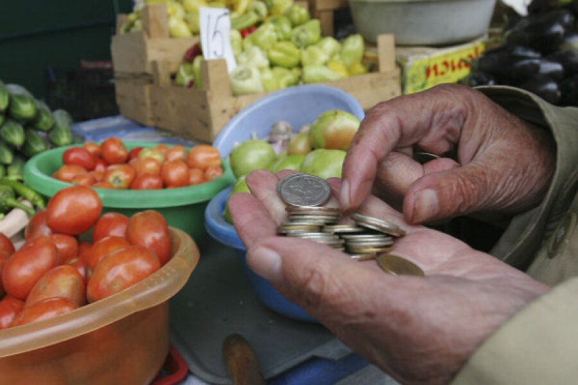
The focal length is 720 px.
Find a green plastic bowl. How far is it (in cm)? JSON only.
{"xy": [135, 201], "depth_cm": 94.6}
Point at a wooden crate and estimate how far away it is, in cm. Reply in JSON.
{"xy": [226, 106], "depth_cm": 124.7}
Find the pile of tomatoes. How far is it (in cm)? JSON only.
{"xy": [138, 165], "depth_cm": 106.4}
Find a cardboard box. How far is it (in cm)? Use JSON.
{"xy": [436, 64], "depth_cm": 147.2}
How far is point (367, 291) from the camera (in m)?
0.610
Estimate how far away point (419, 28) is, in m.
1.478
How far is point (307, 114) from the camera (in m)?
1.271
